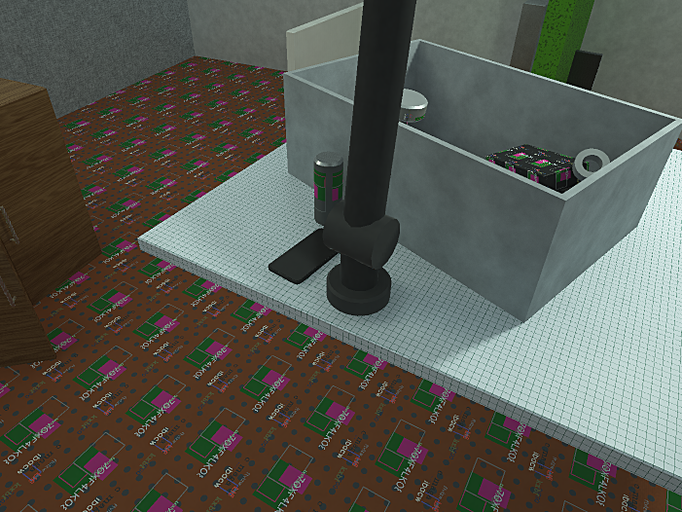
(1) what depth is the can seen at <327, 184> at
I need it in centimetres. Round it.
Solution: roughly 90cm
(2) How far off is the box seen at <539, 165> from the phone seen at <303, 258>? I need it in centimetres. Round it.
Solution: roughly 45cm
(3) Report the point-to-point distance between the spot at <238, 471> and the can seen at <327, 184>. I need it in centimetres. Round it.
Solution: roughly 99cm
(4) Is the spot at <510, 235> nearer than 130cm to the camera or not? Return a boolean.
Solution: true
(5) Which is further off, the spot at <429, 125> or the box seen at <539, 165>?
Solution: the spot at <429, 125>
